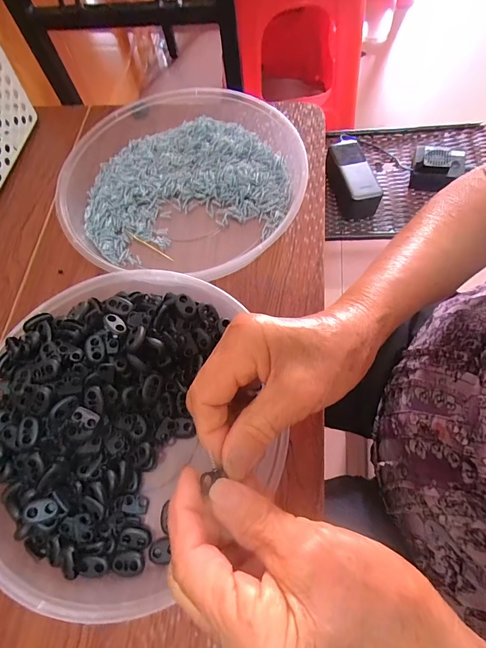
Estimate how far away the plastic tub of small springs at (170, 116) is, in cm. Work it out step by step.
Opposite edges: (56, 184), (307, 184)
True span ≈ 25.1 cm
Span in pixels = 307 - 56 = 251 px
Focal length ≈ 360 px
Depth = focal length · true span / span in pixels = 360 · 25.1 / 251 = 36.0 cm
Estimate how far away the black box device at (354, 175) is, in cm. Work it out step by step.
Opposite edges: (336, 143), (367, 218)
True span ≈ 13.9 cm
Span in pixels = √((367 - 336)² + (218 - 143)²) = 81 px
Depth = focal length · true span / span in pixels = 360 · 13.9 / 81 = 61.8 cm
